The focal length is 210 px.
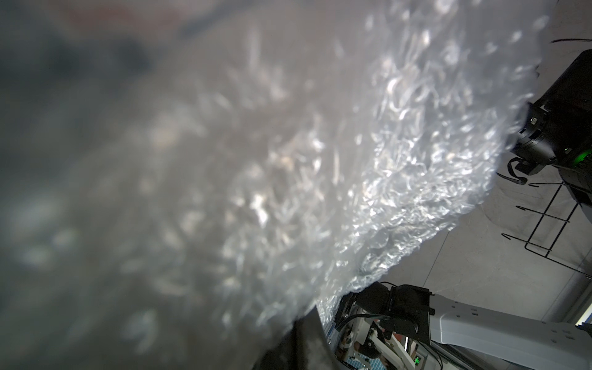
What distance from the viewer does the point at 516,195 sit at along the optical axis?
1.791 feet

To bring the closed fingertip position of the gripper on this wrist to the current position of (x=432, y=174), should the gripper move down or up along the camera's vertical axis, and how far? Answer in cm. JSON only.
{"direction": "up", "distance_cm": 5.2}

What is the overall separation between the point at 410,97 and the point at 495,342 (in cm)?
47.5

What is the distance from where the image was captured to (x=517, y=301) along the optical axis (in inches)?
21.98

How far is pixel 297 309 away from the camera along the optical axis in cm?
7.6

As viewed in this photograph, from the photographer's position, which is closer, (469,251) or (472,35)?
(472,35)

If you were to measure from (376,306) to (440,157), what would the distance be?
0.44 metres

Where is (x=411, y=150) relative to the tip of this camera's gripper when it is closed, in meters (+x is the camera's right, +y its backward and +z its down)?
(0.040, 0.024, -0.060)

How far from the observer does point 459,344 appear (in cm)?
35.6

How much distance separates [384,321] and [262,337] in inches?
17.23

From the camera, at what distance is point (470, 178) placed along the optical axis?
88 millimetres

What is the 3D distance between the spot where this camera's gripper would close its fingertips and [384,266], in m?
0.05

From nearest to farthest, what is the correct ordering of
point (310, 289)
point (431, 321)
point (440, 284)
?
1. point (310, 289)
2. point (431, 321)
3. point (440, 284)

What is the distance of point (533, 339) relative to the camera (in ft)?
1.01

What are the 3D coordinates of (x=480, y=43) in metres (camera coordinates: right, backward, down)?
(0.054, -0.060, -0.037)

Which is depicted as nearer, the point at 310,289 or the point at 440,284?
the point at 310,289

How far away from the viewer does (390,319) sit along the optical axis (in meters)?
0.40

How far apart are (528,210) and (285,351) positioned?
77.2 cm

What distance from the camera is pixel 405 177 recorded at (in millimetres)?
77

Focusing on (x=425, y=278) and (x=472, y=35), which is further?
(x=425, y=278)

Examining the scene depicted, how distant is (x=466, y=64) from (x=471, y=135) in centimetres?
2.6

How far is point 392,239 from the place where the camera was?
0.327 feet

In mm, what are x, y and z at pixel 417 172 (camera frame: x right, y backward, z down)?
(46, -77, -3)

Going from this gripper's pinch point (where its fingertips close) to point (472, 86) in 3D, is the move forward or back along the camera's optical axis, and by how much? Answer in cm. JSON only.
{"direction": "back", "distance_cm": 2.9}

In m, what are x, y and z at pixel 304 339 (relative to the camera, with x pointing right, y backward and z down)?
(0.003, -0.064, 0.046)

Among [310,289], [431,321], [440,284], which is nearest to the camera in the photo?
[310,289]
